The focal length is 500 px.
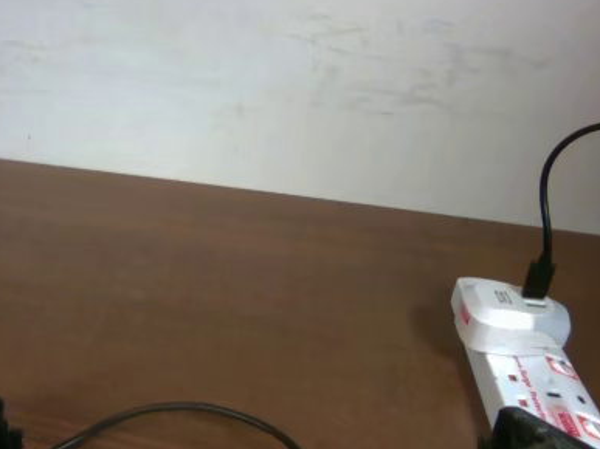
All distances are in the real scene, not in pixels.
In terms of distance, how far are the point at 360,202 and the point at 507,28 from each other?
0.239m

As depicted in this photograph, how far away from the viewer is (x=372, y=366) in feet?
1.216

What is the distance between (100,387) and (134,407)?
3.0 centimetres

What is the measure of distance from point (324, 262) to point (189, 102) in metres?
0.252

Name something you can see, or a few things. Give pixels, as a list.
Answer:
- cable (216, 409)

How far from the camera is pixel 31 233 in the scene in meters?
0.475

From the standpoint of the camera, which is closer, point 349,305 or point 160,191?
point 349,305

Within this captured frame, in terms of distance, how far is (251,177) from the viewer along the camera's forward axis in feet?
2.047

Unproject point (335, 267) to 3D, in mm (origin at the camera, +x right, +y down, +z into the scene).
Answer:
(33, 42, 492)

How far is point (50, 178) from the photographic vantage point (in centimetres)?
59.2

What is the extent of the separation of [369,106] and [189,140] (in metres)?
0.215

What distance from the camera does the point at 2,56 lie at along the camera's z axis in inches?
22.44

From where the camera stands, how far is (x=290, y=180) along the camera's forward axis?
62.4 cm

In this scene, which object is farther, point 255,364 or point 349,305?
point 349,305

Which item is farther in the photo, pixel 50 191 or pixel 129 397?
pixel 50 191

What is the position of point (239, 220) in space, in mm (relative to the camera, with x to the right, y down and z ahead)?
(-68, -4, 556)

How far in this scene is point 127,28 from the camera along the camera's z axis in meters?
0.552

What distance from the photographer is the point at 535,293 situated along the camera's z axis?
0.370 m
